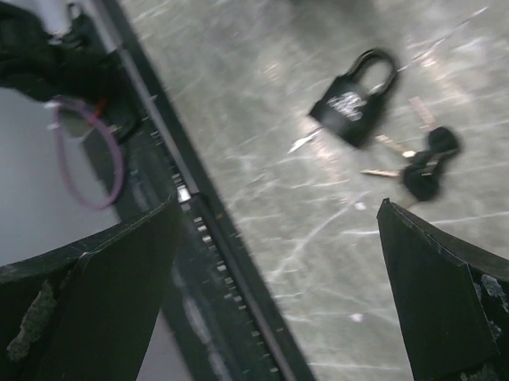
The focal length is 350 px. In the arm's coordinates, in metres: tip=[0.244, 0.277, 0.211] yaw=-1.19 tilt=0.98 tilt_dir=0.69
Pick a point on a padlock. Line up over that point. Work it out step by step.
Padlock: at (348, 111)
Spot straight below the gripper: (374, 193)
Offset right in the image ≈ -0.016 m
Offset up in the image ≈ 0.072 m
Image right, in the arm's axes = (cos(yaw), sin(yaw)) = (cos(-1.19), sin(-1.19)) = (0.372, -0.928)
Image up, in the arm's axes = (-sin(yaw), cos(yaw)) = (0.928, 0.372)
Move = offset right × image right + offset up × image up = -0.016 × (0.372, -0.928) + 0.072 × (0.928, 0.372) = (0.061, 0.042) m
Target = tip + move = (0.244, 0.277) + (0.061, 0.042) = (0.305, 0.319) m
Distance to move = √(0.061² + 0.042²) = 0.074 m
Already lined up (within 0.02 m)? 0.074 ≥ 0.02, so no
